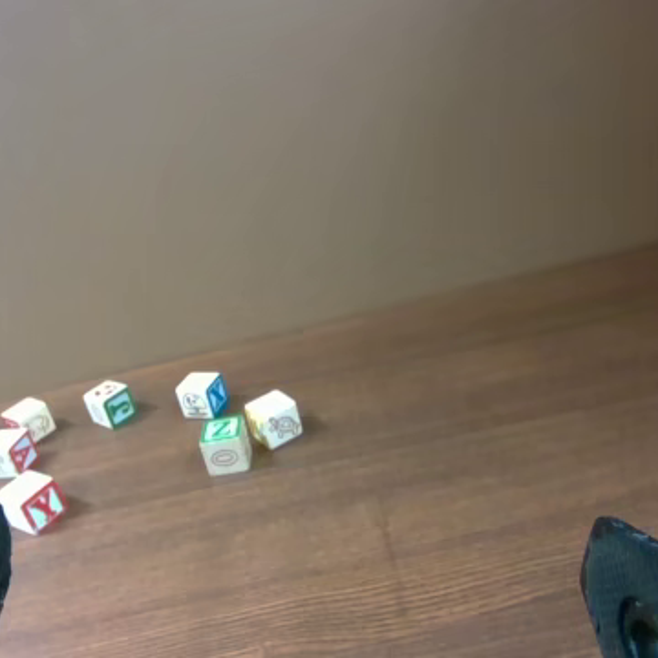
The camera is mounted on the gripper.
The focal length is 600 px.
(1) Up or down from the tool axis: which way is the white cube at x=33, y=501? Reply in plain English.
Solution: For pointing at the white cube at x=33, y=501, the required vertical shift in gripper coordinates is down.
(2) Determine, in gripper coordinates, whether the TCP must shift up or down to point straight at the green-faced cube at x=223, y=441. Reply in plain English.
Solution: In the gripper frame, the vertical direction toward the green-faced cube at x=223, y=441 is down.
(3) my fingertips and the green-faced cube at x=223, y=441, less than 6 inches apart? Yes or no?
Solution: No
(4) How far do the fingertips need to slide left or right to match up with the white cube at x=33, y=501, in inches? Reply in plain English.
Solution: The left/right displacement of the white cube at x=33, y=501 relative to the tool tip is 7.4 inches to the left.
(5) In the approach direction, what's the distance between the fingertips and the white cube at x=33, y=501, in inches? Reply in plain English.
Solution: The approach-axis offset between the TCP and the white cube at x=33, y=501 is 10.0 inches.
